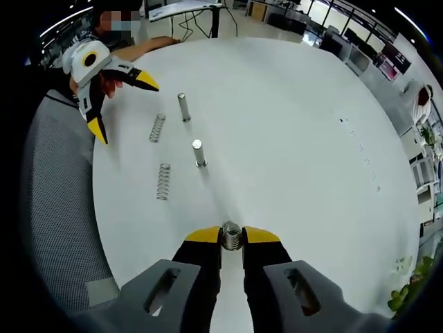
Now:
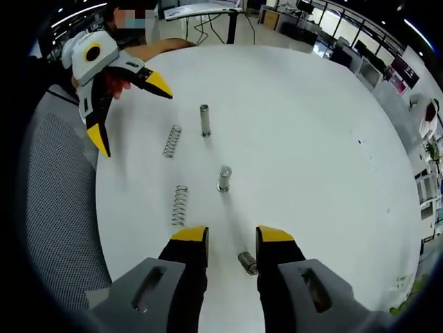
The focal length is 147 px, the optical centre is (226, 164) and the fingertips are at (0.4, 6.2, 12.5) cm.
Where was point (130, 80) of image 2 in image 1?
[122, 79]
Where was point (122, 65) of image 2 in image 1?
[115, 68]
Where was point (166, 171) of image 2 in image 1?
[152, 153]
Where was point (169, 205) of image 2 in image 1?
[154, 183]
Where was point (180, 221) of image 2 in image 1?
[163, 195]
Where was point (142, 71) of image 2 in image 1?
[132, 71]
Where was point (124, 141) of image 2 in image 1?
[117, 132]
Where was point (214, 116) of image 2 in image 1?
[194, 103]
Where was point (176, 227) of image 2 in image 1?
[160, 201]
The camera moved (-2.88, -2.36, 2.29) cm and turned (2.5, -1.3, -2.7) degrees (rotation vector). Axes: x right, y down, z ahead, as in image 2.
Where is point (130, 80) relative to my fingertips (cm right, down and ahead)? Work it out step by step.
Same point in image 1: (122, 79)
Lens distortion: too large to triangulate
Estimated depth ≈ 15.3 cm
Right of the camera ≈ -14.0 cm
Down from the camera ≈ -12.2 cm
Offset = (right, down, depth) − fingertips = (-14.0, -12.2, 15.3) − (0.4, 6.2, 12.5) = (-14.4, -18.4, 2.8) cm
Between the fingers? no
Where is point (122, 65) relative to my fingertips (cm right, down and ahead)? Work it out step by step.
Same point in image 1: (115, 68)
Lens distortion: too large to triangulate
Estimated depth ≈ 13.7 cm
Right of the camera ≈ -15.3 cm
Down from the camera ≈ -14.5 cm
Offset = (right, down, depth) − fingertips = (-15.3, -14.5, 13.7) − (0.4, 6.2, 12.5) = (-15.7, -20.7, 1.2) cm
Between the fingers? no
